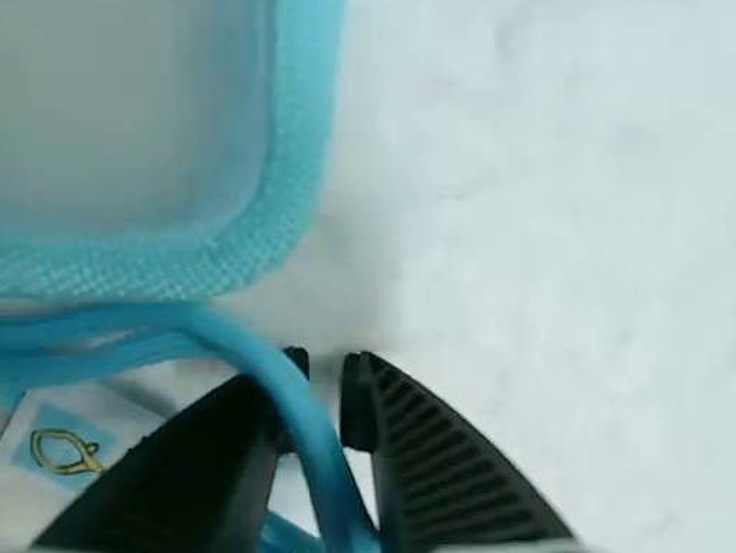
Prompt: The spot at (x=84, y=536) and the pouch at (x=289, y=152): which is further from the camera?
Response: The pouch at (x=289, y=152)

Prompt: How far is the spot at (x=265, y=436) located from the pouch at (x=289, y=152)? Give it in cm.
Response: 5.5 centimetres

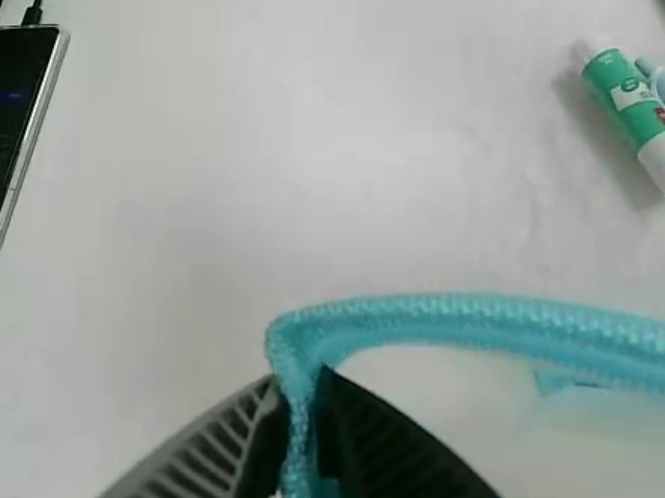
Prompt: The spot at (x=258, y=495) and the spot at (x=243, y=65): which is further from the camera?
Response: The spot at (x=243, y=65)

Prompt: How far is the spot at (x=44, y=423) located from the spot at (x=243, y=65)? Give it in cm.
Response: 19.5 centimetres

